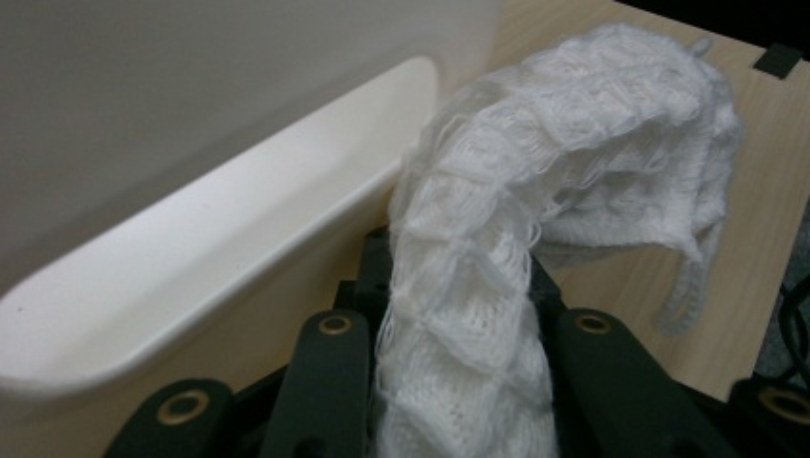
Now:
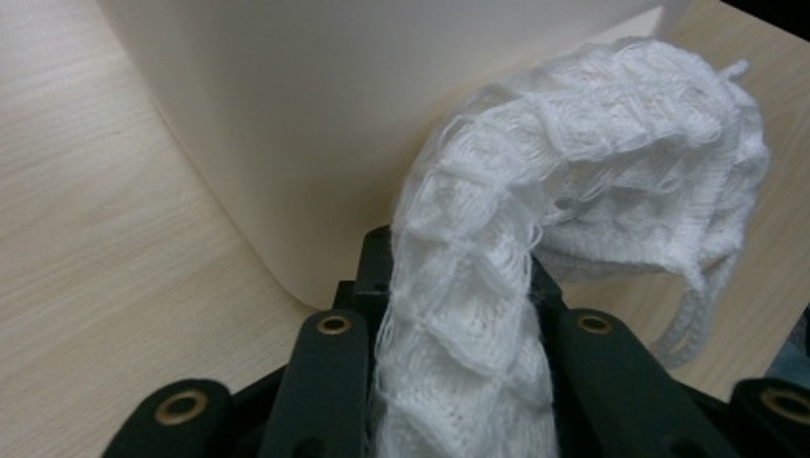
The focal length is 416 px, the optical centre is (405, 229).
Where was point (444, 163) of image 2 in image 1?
moved
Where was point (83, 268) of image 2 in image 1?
out of view
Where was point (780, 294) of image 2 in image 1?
[722, 352]
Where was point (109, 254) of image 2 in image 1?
out of view
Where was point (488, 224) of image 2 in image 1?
moved
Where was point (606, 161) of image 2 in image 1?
moved
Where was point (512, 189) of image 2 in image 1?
moved
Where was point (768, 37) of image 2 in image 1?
[669, 29]
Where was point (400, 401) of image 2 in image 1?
moved
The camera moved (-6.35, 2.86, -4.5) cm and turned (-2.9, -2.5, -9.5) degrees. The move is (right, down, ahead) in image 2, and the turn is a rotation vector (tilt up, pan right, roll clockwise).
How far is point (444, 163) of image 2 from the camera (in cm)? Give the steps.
Same point in image 1: it moved, so can't triangulate
Estimated depth ≈ 7.8 cm
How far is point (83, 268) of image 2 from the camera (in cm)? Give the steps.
Same point in image 1: out of view, so can't triangulate
Estimated depth ≈ 18.0 cm
